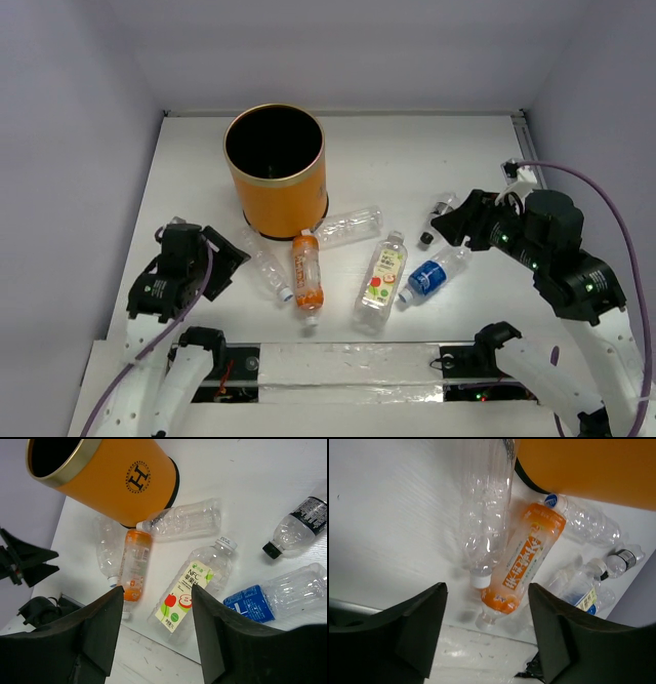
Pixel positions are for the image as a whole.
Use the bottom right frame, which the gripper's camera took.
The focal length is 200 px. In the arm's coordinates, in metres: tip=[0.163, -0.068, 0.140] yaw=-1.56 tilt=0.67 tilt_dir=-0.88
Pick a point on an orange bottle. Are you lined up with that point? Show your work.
Orange bottle: at (529, 560)
Where the gripper would land, going straight down: (431, 533)
Offset right in the image ≈ 0.121 m
Offset up in the image ≈ -0.048 m
Image right, in the arm's axes = (cos(yaw), sin(yaw)) = (cos(-1.56), sin(-1.56)) = (0.011, -1.000)
Image up, in the arm's axes = (-sin(yaw), cos(yaw)) = (1.000, 0.011)
Move = offset right × image right + offset up × image up = 0.121 × (0.011, -1.000) + (-0.048) × (1.000, 0.011) = (-0.047, -0.122) m
Target = tip + move = (0.163, -0.068) + (-0.047, -0.122) = (0.116, -0.190) m
Length of the move = √((-0.047)² + (-0.122)²) = 0.131 m
Lined up (within 0.02 m)? 0.131 ≥ 0.02, so no
